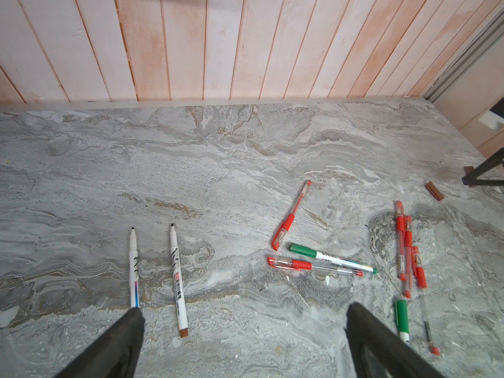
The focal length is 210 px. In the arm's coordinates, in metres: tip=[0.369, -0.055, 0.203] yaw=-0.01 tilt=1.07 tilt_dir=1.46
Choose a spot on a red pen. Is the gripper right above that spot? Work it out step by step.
Red pen: at (285, 226)
Where the gripper would land: (214, 337)
Offset right in the picture ≈ 0.102 m
Offset up in the picture ≈ 0.138 m
Picture right, in the arm's axes = (cos(yaw), sin(yaw)) = (cos(-0.01), sin(-0.01)) = (1.000, -0.010)
Picture up, in the arm's axes = (-sin(yaw), cos(yaw)) = (0.010, 1.000)
Move = offset right × picture right + offset up × picture up = 0.102 × (1.000, -0.010) + 0.138 × (0.010, 1.000) = (0.103, 0.137) m
Goal = tip + move = (0.369, -0.055) + (0.103, 0.137) = (0.472, 0.082) m
Distance to move = √(0.103² + 0.137²) = 0.171 m
Lined up (within 0.02 m)? 0.171 ≥ 0.02, so no
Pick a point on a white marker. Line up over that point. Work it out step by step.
White marker: at (180, 302)
Where the gripper would land: (214, 337)
Offset right in the picture ≈ -0.043 m
Offset up in the picture ≈ 0.033 m
Picture right, in the arm's axes = (cos(yaw), sin(yaw)) = (cos(-0.01), sin(-0.01)) = (1.000, -0.010)
Picture up, in the arm's axes = (-sin(yaw), cos(yaw)) = (0.010, 1.000)
Move = offset right × picture right + offset up × picture up = -0.043 × (1.000, -0.010) + 0.033 × (0.010, 1.000) = (-0.043, 0.033) m
Goal = tip + move = (0.369, -0.055) + (-0.043, 0.033) = (0.326, -0.022) m
Distance to move = √((-0.043)² + 0.033²) = 0.054 m
Already lined up (within 0.02 m)? 0.054 ≥ 0.02, so no
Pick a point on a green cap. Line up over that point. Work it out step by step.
Green cap: at (295, 248)
Where the gripper would land: (214, 337)
Offset right in the picture ≈ 0.113 m
Offset up in the picture ≈ 0.104 m
Picture right, in the arm's axes = (cos(yaw), sin(yaw)) = (cos(-0.01), sin(-0.01)) = (1.000, -0.010)
Picture up, in the arm's axes = (-sin(yaw), cos(yaw)) = (0.010, 1.000)
Move = offset right × picture right + offset up × picture up = 0.113 × (1.000, -0.010) + 0.104 × (0.010, 1.000) = (0.114, 0.103) m
Goal = tip + move = (0.369, -0.055) + (0.114, 0.103) = (0.483, 0.048) m
Distance to move = √(0.114² + 0.103²) = 0.154 m
Already lined up (within 0.02 m)? 0.154 ≥ 0.02, so no
